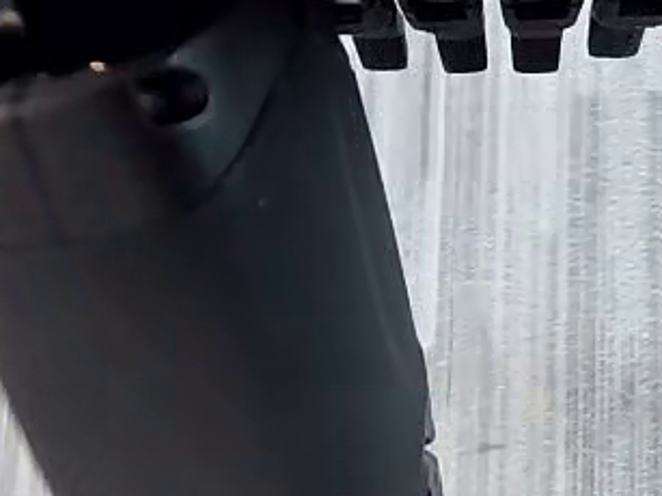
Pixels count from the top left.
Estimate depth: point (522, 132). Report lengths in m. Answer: Approx. 0.628 m
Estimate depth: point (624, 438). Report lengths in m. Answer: Approx. 0.571 m
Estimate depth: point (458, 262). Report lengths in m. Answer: Approx. 0.667 m
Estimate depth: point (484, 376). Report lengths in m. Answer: Approx. 0.648 m
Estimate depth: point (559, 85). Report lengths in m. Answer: Approx. 0.606 m
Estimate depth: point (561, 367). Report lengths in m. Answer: Approx. 0.604 m
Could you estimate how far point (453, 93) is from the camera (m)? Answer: Approx. 0.674 m
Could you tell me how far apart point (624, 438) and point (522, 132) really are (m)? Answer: Approx. 0.301 m
